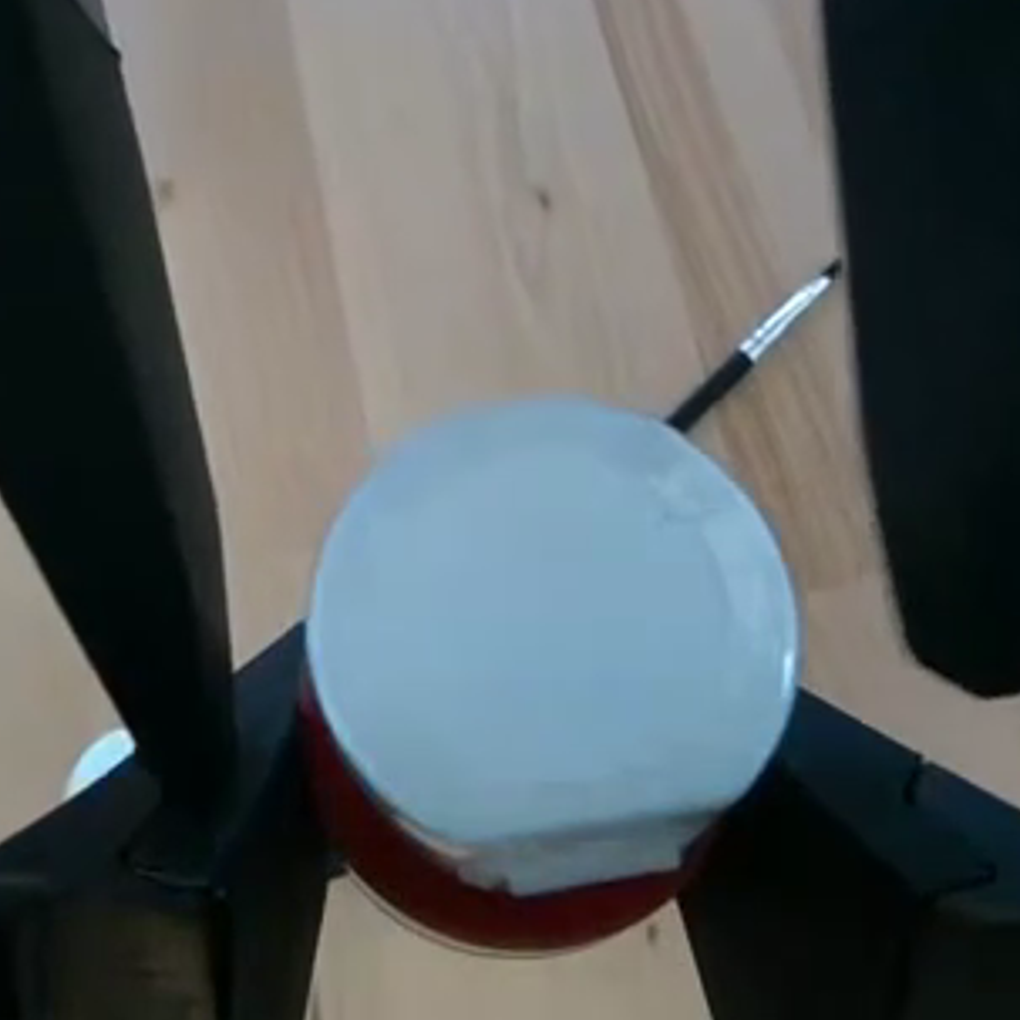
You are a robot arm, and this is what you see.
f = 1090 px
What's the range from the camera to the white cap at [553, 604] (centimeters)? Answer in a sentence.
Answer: By my estimate, the white cap at [553, 604] is 5.7 centimeters from the camera.
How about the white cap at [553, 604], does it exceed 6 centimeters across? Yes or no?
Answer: no
